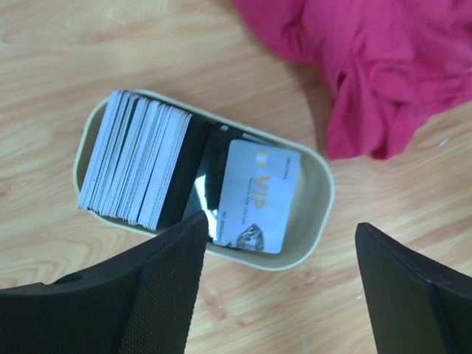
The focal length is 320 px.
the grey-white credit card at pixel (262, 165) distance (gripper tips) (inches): 4
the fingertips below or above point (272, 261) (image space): above
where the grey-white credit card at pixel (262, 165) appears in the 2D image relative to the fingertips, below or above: above
